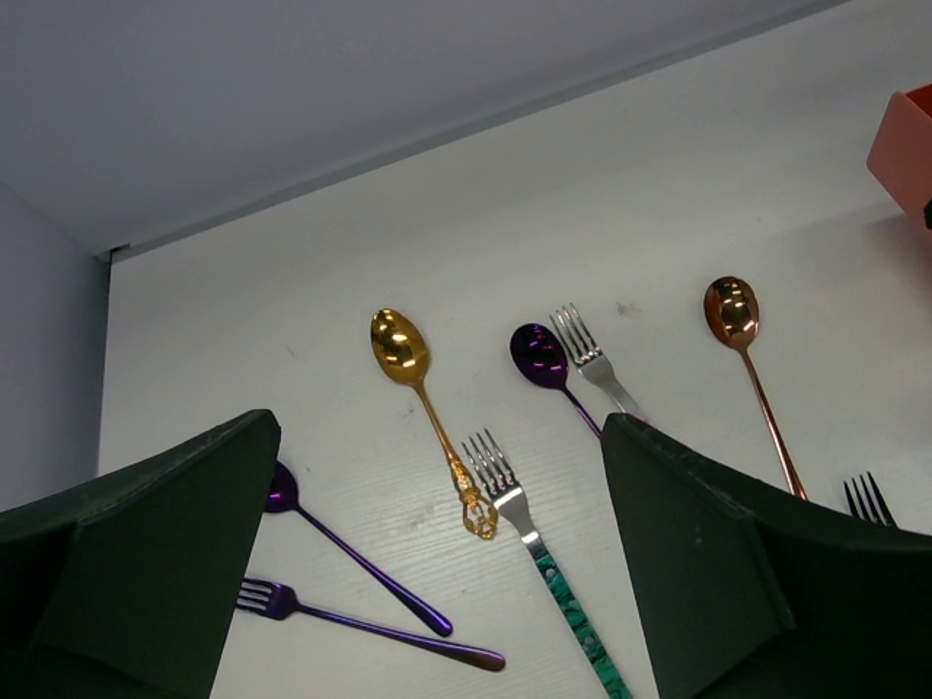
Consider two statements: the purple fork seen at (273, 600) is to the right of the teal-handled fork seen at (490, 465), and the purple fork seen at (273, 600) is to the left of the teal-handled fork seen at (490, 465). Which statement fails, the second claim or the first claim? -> the first claim
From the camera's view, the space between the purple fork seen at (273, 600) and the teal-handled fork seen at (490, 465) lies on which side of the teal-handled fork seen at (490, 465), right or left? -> left
